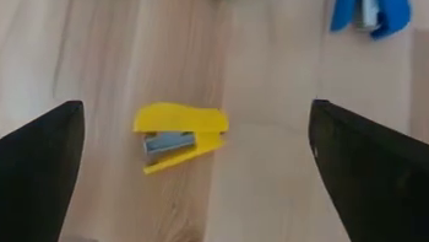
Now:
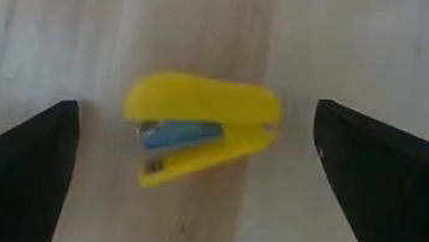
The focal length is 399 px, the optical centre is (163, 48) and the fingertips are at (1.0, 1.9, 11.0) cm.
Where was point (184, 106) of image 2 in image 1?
[169, 122]
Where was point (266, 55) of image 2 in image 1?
[223, 88]
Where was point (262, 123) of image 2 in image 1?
[219, 131]
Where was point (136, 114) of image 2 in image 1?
[140, 129]
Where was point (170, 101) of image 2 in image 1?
[161, 119]
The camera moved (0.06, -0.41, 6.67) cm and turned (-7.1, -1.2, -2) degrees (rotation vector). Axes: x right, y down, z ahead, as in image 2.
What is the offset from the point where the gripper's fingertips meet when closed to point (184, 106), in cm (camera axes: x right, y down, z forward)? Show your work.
Match in image 1: (169, 122)
Lens distortion: small
Corrected for the turn = (169, 122) rotated by (7.1, 1.2, 2) degrees = (176, 72)
Parallax in y = 72 − 106 = -34 px
Pixels from centre = 72 − 48 = 24 px
Depth = (focal length × move down − pixels from centre × move ahead) ÷ parallax = (399 × (-0.41) − 24 × 6.67) ÷ (-34) = (-163.59 − 160.08) ÷ (-34) = -323.67 ÷ (-34) = 9.5 cm
Right of the camera = (x − centre x) × depth ÷ focal length = (184 − 163) × 9.5 ÷ 399 = 0.5 cm
Down from the camera = (y − centre y) × depth ÷ focal length = (106 − 48) × 9.5 ÷ 399 = 1.4 cm
Offset = (right, down, depth) − fingertips = (0.5, 1.4, 9.5) − (1.0, 1.9, 11.0) = (-0.5, -0.5, -1.5) cm
Would closing now pinch that exact spot? yes
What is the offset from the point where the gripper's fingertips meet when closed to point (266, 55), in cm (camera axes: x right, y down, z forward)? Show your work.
Match in image 1: (223, 88)
Lens distortion: small
Corrected for the turn = (223, 88) rotated by (7.1, 1.2, 2) degrees = (231, 41)
Parallax in x = 231 − 266 = -35 px
Pixels from centre = 231 − 163 = 68 px
Depth = (focal length × move right − pixels from centre × move ahead) ÷ parallax = (399 × 0.06 − 68 × 6.67) ÷ (-35) = (23.94 − 453.56) ÷ (-35) = -429.62 ÷ (-35) = 12.3 cm
Right of the camera = (x − centre x) × depth ÷ focal length = (266 − 163) × 12.3 ÷ 399 = 3.2 cm
Down from the camera = (y − centre y) × depth ÷ focal length = (55 − 48) × 12.3 ÷ 399 = 0.2 cm
Offset = (right, down, depth) − fingertips = (3.2, 0.2, 12.3) − (1.0, 1.9, 11.0) = (2.2, -1.7, 1.3) cm
Would closing now pinch that exact spot? no
